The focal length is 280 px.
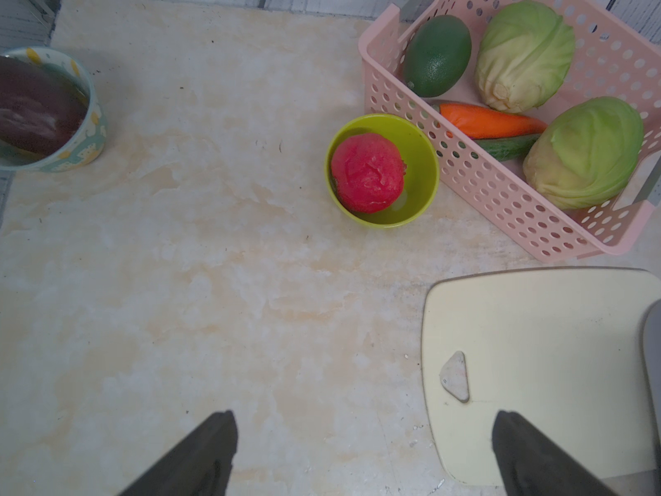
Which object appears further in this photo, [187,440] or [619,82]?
[619,82]

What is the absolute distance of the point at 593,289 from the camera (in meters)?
0.277

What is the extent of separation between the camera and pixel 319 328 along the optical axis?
0.919 ft

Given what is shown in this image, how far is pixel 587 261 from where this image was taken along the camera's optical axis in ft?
0.936

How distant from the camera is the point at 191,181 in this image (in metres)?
0.322

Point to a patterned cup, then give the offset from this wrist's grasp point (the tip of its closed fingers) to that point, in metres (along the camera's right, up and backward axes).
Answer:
[79,158], offset (-0.254, 0.136, -0.210)

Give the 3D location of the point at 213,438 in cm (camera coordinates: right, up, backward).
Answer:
(-3.4, -5.2, -8.2)

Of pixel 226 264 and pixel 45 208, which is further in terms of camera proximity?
pixel 45 208

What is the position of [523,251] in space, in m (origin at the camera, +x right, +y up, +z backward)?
(0.214, -0.004, -0.289)

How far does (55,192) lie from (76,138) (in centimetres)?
8.1

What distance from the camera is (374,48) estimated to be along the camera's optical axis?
269 millimetres

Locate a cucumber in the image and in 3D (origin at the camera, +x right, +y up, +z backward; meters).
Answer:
[508, 146], at (0.196, 0.104, -0.292)

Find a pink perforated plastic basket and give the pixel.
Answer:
(486, 193)

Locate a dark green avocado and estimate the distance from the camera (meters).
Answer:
(437,56), 0.289 meters

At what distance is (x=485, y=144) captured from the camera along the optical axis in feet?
0.967

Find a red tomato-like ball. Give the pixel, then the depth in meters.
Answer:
(367, 178), 0.247 meters

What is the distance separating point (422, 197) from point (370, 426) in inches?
8.45

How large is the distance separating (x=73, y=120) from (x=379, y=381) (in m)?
0.374

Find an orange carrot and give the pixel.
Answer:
[490,120]

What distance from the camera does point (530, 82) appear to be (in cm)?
26.9

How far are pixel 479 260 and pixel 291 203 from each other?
214mm

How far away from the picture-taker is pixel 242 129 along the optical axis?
33.5 cm
